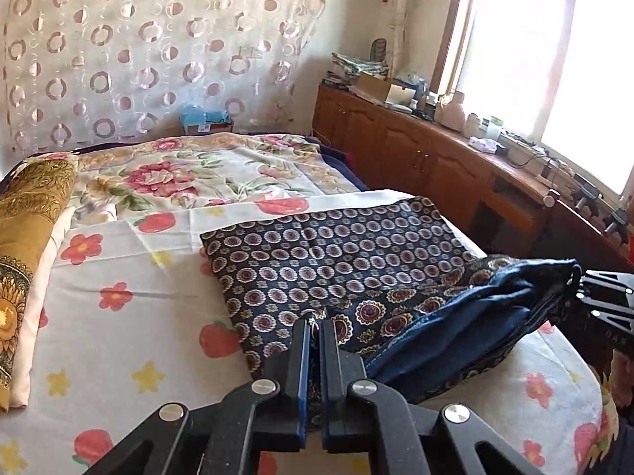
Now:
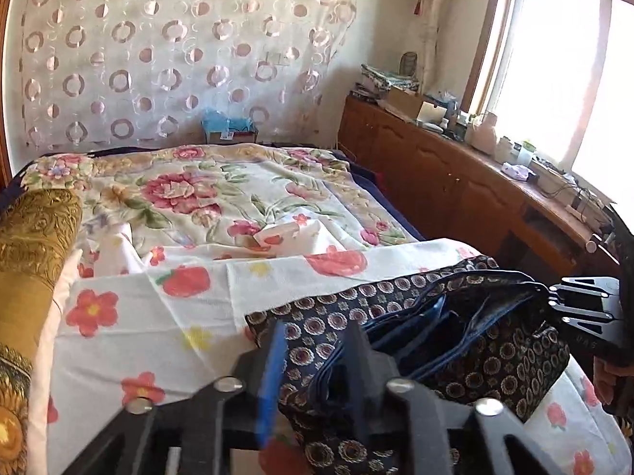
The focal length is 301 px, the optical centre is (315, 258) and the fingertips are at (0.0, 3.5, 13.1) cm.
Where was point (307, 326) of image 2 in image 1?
[246, 239]
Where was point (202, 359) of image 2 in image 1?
[164, 271]
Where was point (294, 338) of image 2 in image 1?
[234, 245]
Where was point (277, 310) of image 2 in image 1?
[224, 229]
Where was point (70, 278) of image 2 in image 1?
[65, 226]
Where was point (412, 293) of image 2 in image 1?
[343, 221]
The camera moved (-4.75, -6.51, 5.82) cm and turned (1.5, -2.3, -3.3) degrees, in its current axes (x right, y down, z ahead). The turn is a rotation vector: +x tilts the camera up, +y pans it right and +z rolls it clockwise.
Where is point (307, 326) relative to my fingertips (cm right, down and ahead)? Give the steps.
Match in image 1: (246, 239)
Lens distortion: small
With the camera's turn undone = (246, 239) rotated by (-1.5, 2.3, 3.3) degrees = (260, 243)
Parallax in y = 243 - 326 = -83 px
Pixels from centre = 243 - 258 = -15 px
Depth = (focal length * move down - pixels from centre * move ahead) / parallax = (301 * (-6.51) - (-15) * 5.82) / (-83) = (-1959.51 - (-87.3)) / (-83) = -1872.21 / (-83) = 22.6 cm
Right of the camera = (x - centre x) * depth / focal length = (307 - 315) * 22.6 / 301 = -0.6 cm
Down from the camera = (y - centre y) * depth / focal length = (326 - 258) * 22.6 / 301 = 5.1 cm
From the fingertips = (right, down, depth) - fingertips = (-0.6, 5.1, 22.6) - (0.0, 3.5, 13.1) = (-0.6, 1.6, 9.5) cm
Between the fingers? no
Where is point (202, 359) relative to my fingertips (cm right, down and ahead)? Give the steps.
Match in image 1: (164, 271)
Lens distortion: too large to triangulate
Depth ≈ 20.5 cm
Right of the camera ≈ -8.5 cm
Down from the camera ≈ 7.6 cm
From the fingertips = (right, down, depth) - fingertips = (-8.5, 7.6, 20.5) - (0.0, 3.5, 13.1) = (-8.5, 4.1, 7.4) cm
Between the fingers? no
